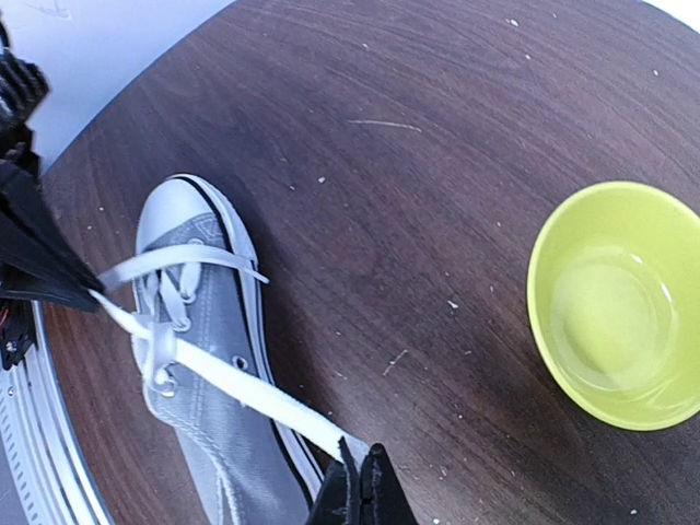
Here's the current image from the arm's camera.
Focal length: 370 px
Query: what depth is the spot at pixel (353, 259) at
Answer in a sentence.
Result: The distance from the camera to the spot at pixel (353, 259) is 22.0 centimetres.
Query: Is the gap between the camera and the spot at pixel (413, 284) smaller than 40 centimetres? (Y/N)
Result: Y
Query: What's the camera's distance to the spot at pixel (529, 135)? Answer in a sentence.
Result: From the viewpoint of this photo, the spot at pixel (529, 135) is 22.4 centimetres away.
Query: Quick one: the spot at pixel (631, 440) nearer the lens than the spot at pixel (57, 376)? (Y/N)
Result: Y
Query: The spot at pixel (432, 376) closer than 26 centimetres to the lens? (Y/N)
Result: Y
Query: How far is the spot at pixel (220, 318) from where the picture was taken? Answer in a sentence.
Result: The range from the camera to the spot at pixel (220, 318) is 17.4 centimetres.
Query: If you stretched a string from the spot at pixel (353, 259) straight to the spot at pixel (57, 376), how long would it be? Answer in a sentence.
Result: Measured point to point, the spot at pixel (353, 259) and the spot at pixel (57, 376) are 28.6 centimetres apart.
